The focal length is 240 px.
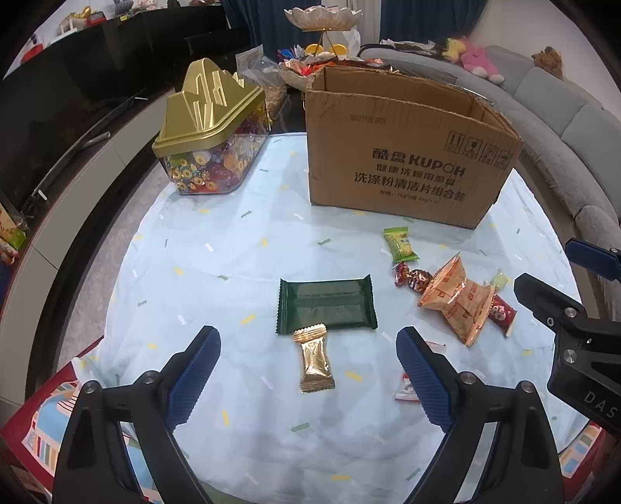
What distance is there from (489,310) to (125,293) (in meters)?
0.431

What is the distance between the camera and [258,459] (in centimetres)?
14.8

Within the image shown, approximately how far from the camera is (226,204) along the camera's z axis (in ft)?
1.016

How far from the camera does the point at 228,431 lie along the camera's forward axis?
162 millimetres

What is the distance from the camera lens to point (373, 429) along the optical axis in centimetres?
15.9

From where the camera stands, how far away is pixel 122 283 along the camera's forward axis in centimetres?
24.8

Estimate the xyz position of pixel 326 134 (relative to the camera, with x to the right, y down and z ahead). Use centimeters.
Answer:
(1.8, -12.4, 20.5)

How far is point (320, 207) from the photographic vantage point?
0.295 meters

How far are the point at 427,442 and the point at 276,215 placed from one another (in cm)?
29.8

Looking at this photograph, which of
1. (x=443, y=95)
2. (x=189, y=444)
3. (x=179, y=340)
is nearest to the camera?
(x=189, y=444)

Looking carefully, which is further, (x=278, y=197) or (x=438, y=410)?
(x=278, y=197)

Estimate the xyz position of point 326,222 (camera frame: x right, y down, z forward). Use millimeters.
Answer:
(22, -48, 280)

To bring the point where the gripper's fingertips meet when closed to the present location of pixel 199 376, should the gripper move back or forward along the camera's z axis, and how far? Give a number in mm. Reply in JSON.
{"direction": "back", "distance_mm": 48}

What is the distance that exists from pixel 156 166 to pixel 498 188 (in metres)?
1.600

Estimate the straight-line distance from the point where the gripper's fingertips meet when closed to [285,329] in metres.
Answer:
0.085

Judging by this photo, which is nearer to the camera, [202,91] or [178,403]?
[178,403]

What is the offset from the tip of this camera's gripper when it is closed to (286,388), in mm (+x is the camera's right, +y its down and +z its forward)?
(-18, 72, 54)

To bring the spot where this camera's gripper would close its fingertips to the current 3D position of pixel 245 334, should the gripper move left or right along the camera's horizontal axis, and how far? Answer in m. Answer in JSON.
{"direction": "left", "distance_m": 0.058}

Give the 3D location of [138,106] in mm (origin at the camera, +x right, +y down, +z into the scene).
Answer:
(-1047, -970, 951)

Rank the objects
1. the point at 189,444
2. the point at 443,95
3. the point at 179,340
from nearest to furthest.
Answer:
1. the point at 189,444
2. the point at 179,340
3. the point at 443,95

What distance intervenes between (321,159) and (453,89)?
0.234 meters

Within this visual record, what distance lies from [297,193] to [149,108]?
4.437ft

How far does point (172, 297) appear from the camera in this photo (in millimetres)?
236

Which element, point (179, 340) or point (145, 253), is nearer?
point (179, 340)

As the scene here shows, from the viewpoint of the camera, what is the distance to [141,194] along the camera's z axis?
3.392ft

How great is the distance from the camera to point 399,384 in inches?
7.03

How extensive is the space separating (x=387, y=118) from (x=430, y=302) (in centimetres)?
17.1
